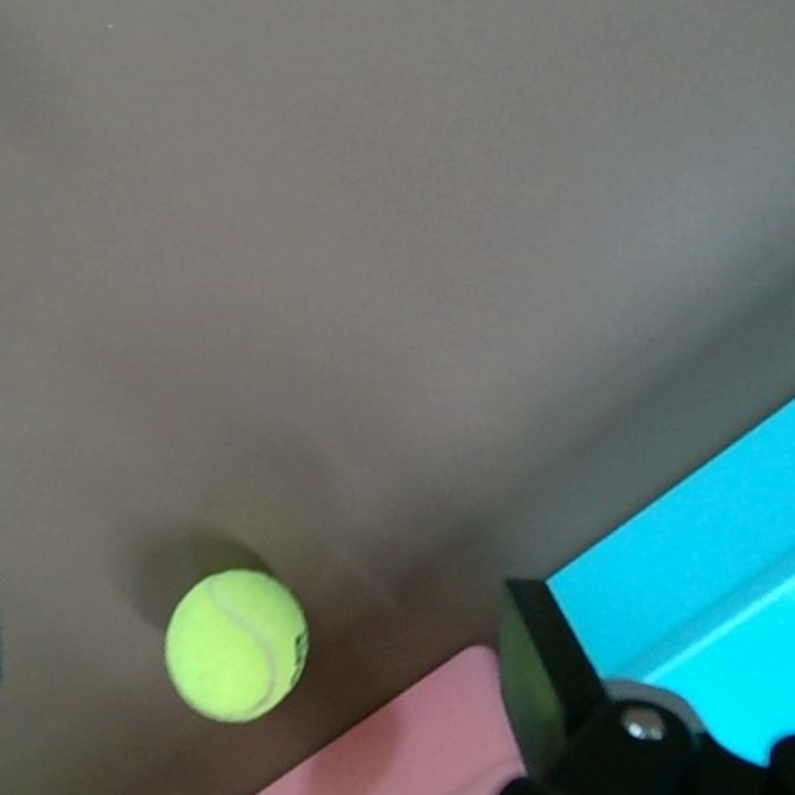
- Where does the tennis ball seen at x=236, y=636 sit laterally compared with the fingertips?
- 2.1 centimeters to the left
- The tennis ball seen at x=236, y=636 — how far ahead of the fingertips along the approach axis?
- 20.0 centimeters
